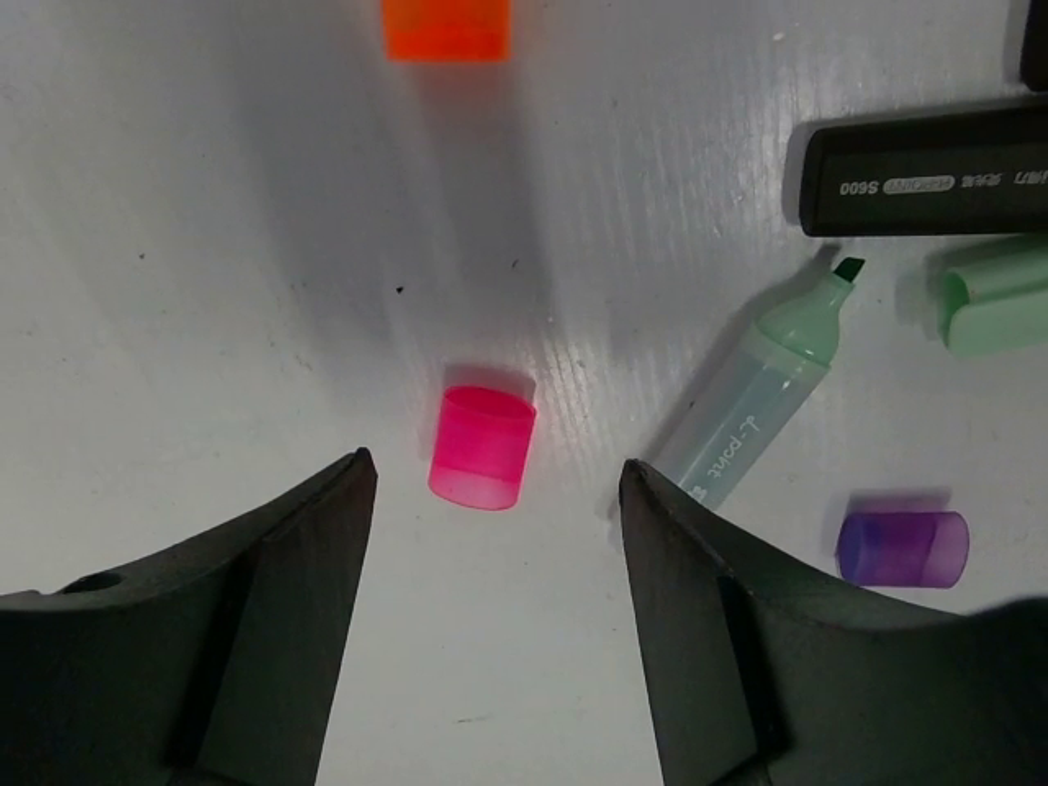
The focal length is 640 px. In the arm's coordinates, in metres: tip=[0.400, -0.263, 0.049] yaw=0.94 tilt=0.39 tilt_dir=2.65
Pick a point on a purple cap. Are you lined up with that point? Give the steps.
Purple cap: at (904, 547)
Spot straight below the gripper: (505, 423)
Offset right in the image ≈ 0.119 m
Offset up in the image ≈ -0.042 m
Image right, in the arm's axes = (cos(yaw), sin(yaw)) = (cos(0.94), sin(0.94)) = (0.590, 0.808)
Image up, in the arm's axes = (-sin(yaw), cos(yaw)) = (-0.808, 0.590)
Move = offset right · image right + offset up · image up = 0.119 · (0.590, 0.808) + (-0.042) · (-0.808, 0.590) = (0.104, 0.071) m
Target = tip + move = (0.400, -0.263) + (0.104, 0.071) = (0.504, -0.192) m
Distance to move = √(0.104² + 0.071²) = 0.126 m
Lined up (within 0.02 m)? 0.126 ≥ 0.02, so no
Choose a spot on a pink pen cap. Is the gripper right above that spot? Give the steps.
Pink pen cap: at (482, 447)
Spot straight below the gripper: (505, 423)
Offset right in the image ≈ -0.006 m
Offset up in the image ≈ -0.007 m
Image right, in the arm's axes = (cos(yaw), sin(yaw)) = (cos(0.94), sin(0.94)) = (0.590, 0.808)
Image up, in the arm's axes = (-sin(yaw), cos(yaw)) = (-0.808, 0.590)
Move = offset right · image right + offset up · image up = -0.006 · (0.590, 0.808) + (-0.007) · (-0.808, 0.590) = (0.002, -0.009) m
Target = tip + move = (0.400, -0.263) + (0.002, -0.009) = (0.402, -0.272) m
Distance to move = √(0.002² + (-0.009)²) = 0.009 m
Lined up (within 0.02 m)? 0.009 < 0.02, so yes
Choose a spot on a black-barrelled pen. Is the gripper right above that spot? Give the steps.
Black-barrelled pen: at (927, 169)
Spot straight below the gripper: (505, 423)
Offset right in the image ≈ 0.092 m
Offset up in the image ≈ 0.065 m
Image right, in the arm's axes = (cos(yaw), sin(yaw)) = (cos(0.94), sin(0.94)) = (0.590, 0.808)
Image up, in the arm's axes = (-sin(yaw), cos(yaw)) = (-0.808, 0.590)
Move = offset right · image right + offset up · image up = 0.092 · (0.590, 0.808) + 0.065 · (-0.808, 0.590) = (0.002, 0.113) m
Target = tip + move = (0.400, -0.263) + (0.002, 0.113) = (0.402, -0.150) m
Distance to move = √(0.002² + 0.113²) = 0.113 m
Lined up (within 0.02 m)? 0.113 ≥ 0.02, so no
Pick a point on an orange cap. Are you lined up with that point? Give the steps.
Orange cap: at (446, 30)
Spot straight below the gripper: (505, 423)
Offset right in the image ≈ -0.011 m
Offset up in the image ≈ 0.091 m
Image right, in the arm's axes = (cos(yaw), sin(yaw)) = (cos(0.94), sin(0.94)) = (0.590, 0.808)
Image up, in the arm's axes = (-sin(yaw), cos(yaw)) = (-0.808, 0.590)
Move = offset right · image right + offset up · image up = -0.011 · (0.590, 0.808) + 0.091 · (-0.808, 0.590) = (-0.080, 0.045) m
Target = tip + move = (0.400, -0.263) + (-0.080, 0.045) = (0.320, -0.218) m
Distance to move = √((-0.080)² + 0.045²) = 0.092 m
Lined up (within 0.02 m)? 0.092 ≥ 0.02, so no
